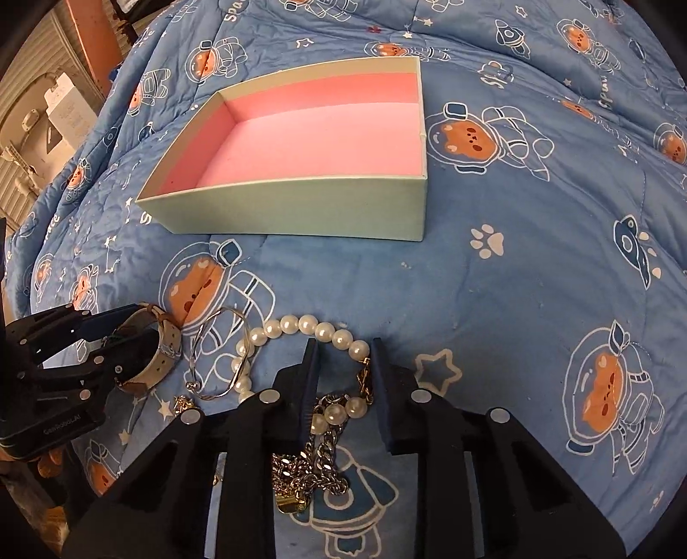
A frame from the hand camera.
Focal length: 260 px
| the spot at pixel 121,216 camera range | 22.4cm |
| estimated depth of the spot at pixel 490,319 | 11.0cm |
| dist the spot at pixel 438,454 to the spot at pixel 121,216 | 35.3cm |
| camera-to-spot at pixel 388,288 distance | 12.8cm |
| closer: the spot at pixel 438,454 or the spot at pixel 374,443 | the spot at pixel 438,454 |
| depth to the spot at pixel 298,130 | 20.5cm |
